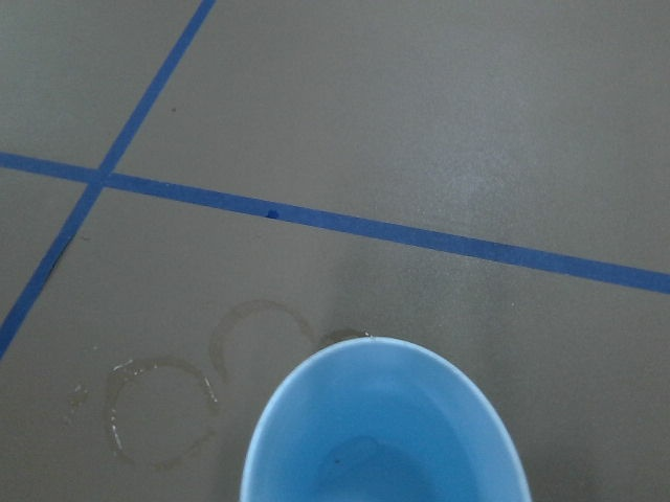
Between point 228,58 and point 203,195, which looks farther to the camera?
point 228,58

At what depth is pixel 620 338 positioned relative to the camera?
8.23 inches

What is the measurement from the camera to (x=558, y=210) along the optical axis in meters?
0.240

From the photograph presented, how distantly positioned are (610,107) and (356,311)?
0.604ft

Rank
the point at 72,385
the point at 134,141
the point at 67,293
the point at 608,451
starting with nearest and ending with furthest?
the point at 608,451 < the point at 72,385 < the point at 67,293 < the point at 134,141

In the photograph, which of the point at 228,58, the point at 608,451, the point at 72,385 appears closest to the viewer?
the point at 608,451

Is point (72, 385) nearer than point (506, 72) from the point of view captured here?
Yes

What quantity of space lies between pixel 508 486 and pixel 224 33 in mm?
308

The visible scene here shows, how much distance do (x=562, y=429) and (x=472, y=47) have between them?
22.3cm

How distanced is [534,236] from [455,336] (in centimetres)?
6.5

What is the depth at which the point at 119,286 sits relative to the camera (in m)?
0.242

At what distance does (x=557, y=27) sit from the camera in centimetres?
30.0

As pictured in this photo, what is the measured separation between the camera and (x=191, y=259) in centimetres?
24.5

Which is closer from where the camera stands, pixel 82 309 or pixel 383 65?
pixel 82 309

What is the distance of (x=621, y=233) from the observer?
0.232 m

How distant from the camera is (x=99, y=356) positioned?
0.225 meters

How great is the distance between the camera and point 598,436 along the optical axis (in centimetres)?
19.2

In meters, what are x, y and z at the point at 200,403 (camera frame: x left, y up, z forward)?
(0.059, -0.067, 0.211)

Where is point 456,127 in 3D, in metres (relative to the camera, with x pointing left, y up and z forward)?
(-0.068, 0.068, 0.270)

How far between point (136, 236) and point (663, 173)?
27.4 centimetres

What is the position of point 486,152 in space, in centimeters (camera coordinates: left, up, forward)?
(-8.1, 5.2, 26.1)

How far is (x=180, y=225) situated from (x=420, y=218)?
4.94 inches

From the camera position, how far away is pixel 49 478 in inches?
7.94
